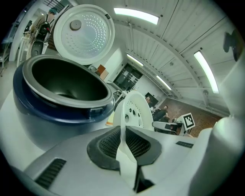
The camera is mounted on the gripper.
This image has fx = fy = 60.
Operator: What depth does the camera see the tray located at (x=134, y=112) at?
Robot: 0.20 m, roughly.
Operator: Could you work out the distance between the tray located at (x=134, y=112) and point (x=153, y=119)?
Robot: Approximately 3.12 m.
Operator: What is the distance between point (x=82, y=62) and point (x=170, y=73), measured point to point?
Robot: Straight line: 3.46 m.
Operator: Measured from the camera, is point (x=173, y=110) farther than point (x=82, y=62)? True or false?
Robot: True.
Operator: What's the distance from my viewpoint to point (x=170, y=73)?
Robot: About 2.30 m.
Operator: Let me know the depth of point (x=132, y=135).
Robot: It's about 0.08 m away.
Operator: Would point (x=118, y=94) be more than 5 m from the camera in this shot? True or false?
Robot: False.
Operator: Does point (x=135, y=50) lie beyond 5 m of the camera? True or false?
Robot: False.
